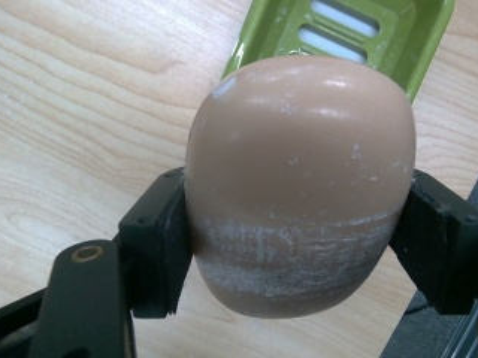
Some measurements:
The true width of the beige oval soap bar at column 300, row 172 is 58 mm.
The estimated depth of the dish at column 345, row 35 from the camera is 185 mm.
